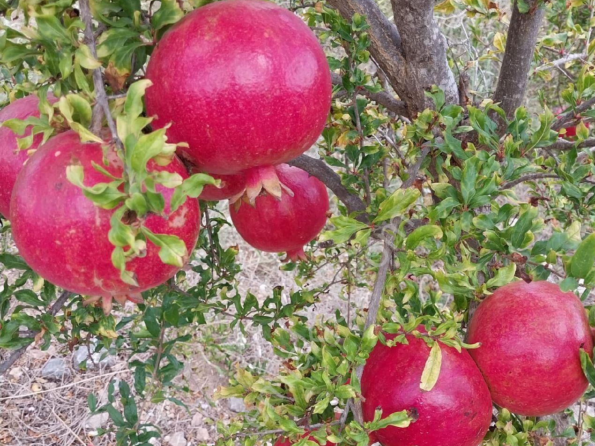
Question: I'm curious how wide the large red pomegranate located at [84, 224] is.
A: 5.2 cm
B: 29.2 cm
C: 9.2 cm
D: 16.4 cm
Answer: C

Question: Depth to the large red pomegranate located at [84, 224], please.
A: 42.4 cm
B: 82.1 cm
Answer: A

